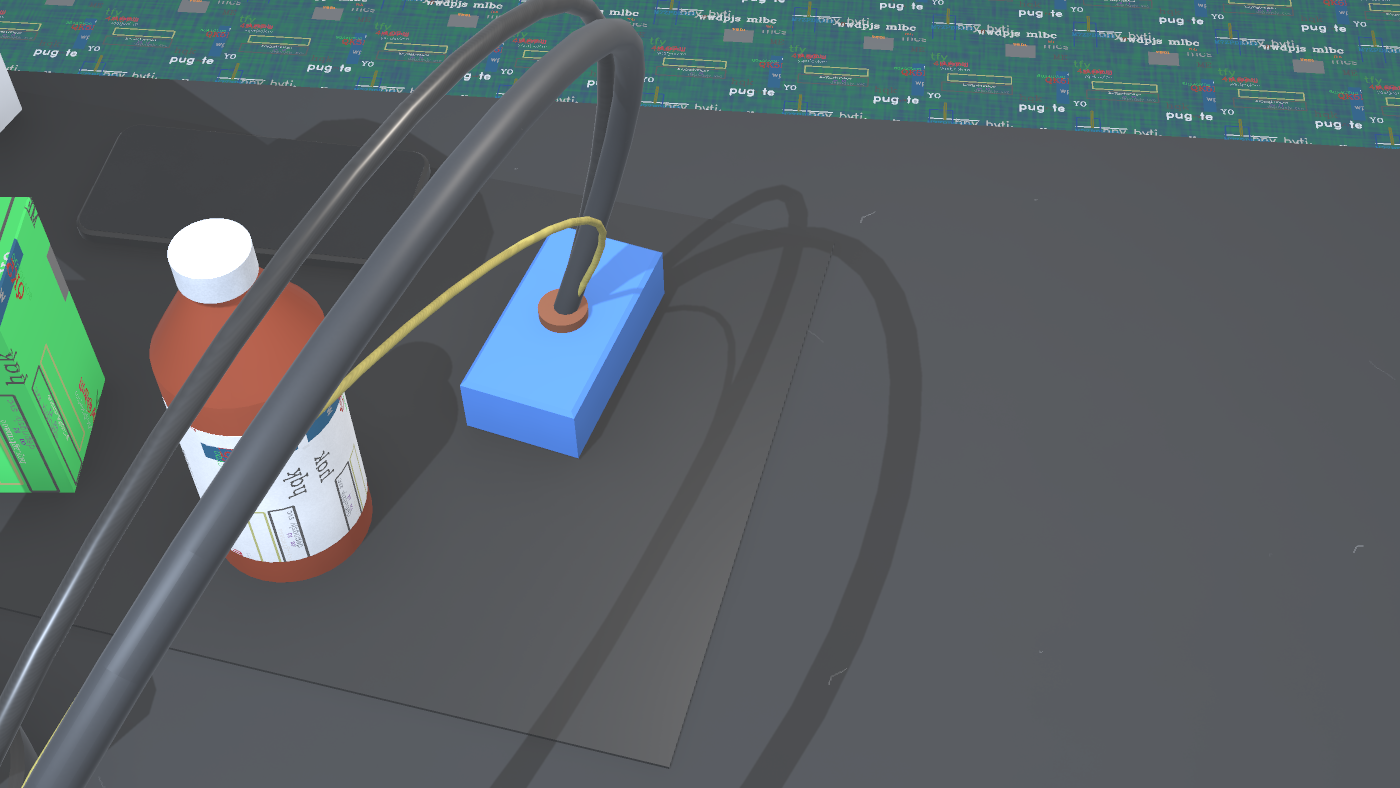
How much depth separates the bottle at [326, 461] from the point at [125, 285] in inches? about 5.8 inches
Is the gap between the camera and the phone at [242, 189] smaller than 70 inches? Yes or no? yes
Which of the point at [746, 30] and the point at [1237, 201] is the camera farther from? the point at [746, 30]
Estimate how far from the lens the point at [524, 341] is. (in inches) about 32.8 inches
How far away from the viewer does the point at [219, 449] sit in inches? about 28.5 inches
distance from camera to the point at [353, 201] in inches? about 36.3 inches
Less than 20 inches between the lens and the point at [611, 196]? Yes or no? no
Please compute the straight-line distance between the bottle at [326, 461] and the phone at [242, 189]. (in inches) about 9.0 inches
